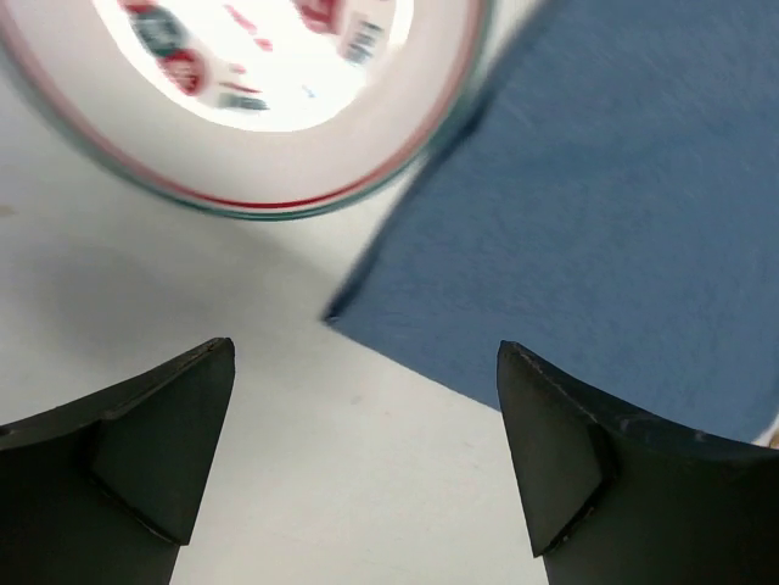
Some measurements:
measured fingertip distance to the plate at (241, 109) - 13.3 cm
